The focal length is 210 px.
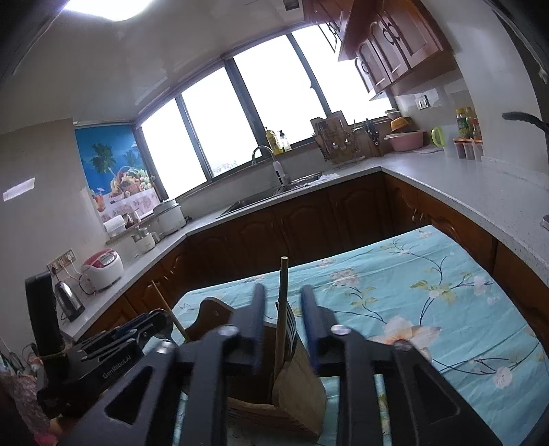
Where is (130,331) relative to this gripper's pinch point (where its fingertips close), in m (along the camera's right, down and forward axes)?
(-0.129, 0.048, 0.006)

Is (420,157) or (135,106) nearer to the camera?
(420,157)

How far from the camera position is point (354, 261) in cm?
41.5

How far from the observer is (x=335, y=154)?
4.289 feet

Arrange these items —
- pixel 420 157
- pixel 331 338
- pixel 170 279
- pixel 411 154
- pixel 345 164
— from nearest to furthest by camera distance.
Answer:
pixel 331 338
pixel 420 157
pixel 411 154
pixel 170 279
pixel 345 164

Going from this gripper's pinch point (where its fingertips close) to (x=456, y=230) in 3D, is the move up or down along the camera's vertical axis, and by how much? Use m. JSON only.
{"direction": "up", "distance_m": 0.046}

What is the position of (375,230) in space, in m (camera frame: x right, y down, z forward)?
(0.551, -0.021, 1.104)

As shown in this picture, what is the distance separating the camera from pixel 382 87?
92.0 cm

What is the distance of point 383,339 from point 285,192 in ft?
3.37

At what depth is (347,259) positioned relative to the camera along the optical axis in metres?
0.43

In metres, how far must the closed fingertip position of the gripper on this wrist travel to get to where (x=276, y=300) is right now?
0.29

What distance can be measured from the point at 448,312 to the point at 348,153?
1.29m

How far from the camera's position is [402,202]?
0.81 metres

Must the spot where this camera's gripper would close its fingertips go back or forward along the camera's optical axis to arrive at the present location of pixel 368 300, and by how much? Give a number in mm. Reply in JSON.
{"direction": "forward", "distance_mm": 177}

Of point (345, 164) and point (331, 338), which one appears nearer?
point (331, 338)

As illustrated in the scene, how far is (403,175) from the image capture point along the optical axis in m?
0.68

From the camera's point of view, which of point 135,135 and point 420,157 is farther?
point 135,135

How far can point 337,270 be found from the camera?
408 mm

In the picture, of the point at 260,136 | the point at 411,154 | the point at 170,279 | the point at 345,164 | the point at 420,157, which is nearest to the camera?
the point at 420,157

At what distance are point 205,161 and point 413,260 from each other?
70.97 inches

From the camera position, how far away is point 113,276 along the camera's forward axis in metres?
0.89

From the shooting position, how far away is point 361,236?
1133 mm

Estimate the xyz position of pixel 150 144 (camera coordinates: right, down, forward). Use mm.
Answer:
(-1340, -942, 1761)

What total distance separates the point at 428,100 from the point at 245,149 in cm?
144.1

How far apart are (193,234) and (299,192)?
0.75 meters

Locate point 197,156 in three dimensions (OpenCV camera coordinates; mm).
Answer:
(-732, -701, 1721)

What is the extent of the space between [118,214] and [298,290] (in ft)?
5.70
